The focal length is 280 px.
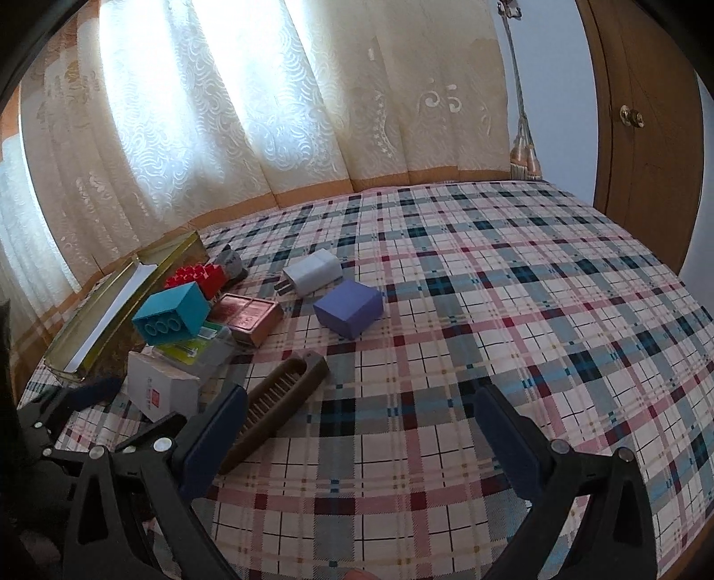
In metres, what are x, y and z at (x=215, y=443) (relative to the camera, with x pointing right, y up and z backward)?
(-0.047, -0.045, -0.073)

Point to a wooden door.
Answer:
(646, 125)

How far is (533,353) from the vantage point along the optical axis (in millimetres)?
155

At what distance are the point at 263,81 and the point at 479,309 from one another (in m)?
0.455

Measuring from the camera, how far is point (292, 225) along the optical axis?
40.0 cm

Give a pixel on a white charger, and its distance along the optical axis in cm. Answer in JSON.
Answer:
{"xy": [312, 277], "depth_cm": 24.1}

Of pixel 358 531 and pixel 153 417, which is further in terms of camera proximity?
pixel 153 417

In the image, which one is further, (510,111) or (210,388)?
(510,111)

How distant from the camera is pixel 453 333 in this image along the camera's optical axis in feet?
0.602

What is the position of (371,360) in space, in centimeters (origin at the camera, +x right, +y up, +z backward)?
(0.7, -3.5, -17.9)

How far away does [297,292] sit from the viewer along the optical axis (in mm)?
240

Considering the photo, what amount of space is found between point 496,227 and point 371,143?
25.8 cm

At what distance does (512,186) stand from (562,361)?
376 mm

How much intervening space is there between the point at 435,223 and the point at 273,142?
1.012 feet

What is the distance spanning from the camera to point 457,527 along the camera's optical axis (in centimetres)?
9.0

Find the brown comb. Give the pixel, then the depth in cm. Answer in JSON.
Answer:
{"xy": [276, 406], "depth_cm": 14.6}

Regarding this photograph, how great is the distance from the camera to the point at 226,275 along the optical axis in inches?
11.07

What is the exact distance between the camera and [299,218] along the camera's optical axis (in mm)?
419

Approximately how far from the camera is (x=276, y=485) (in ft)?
0.398

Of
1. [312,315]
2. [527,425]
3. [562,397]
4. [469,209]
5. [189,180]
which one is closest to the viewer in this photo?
[527,425]
